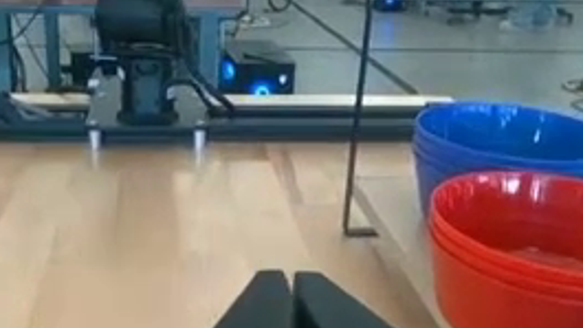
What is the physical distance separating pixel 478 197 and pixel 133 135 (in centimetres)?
47.5

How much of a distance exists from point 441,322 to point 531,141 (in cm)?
17.9

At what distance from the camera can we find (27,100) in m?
0.896

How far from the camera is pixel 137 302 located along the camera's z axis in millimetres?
493

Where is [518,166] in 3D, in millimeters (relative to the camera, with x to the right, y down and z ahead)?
(136, 2, 447)

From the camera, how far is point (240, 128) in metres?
0.845

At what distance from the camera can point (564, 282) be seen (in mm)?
329

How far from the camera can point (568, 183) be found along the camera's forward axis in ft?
1.392

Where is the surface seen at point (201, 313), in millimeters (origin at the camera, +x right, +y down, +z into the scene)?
(-62, 103, 484)

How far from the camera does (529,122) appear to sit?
1.729 feet

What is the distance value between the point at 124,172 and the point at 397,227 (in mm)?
326

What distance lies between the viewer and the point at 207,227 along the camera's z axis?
24.32 inches

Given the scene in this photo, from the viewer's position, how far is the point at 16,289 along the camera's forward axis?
0.507m

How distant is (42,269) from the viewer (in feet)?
1.752

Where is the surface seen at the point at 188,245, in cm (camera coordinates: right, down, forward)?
(-8.6, 6.7, 58.4)
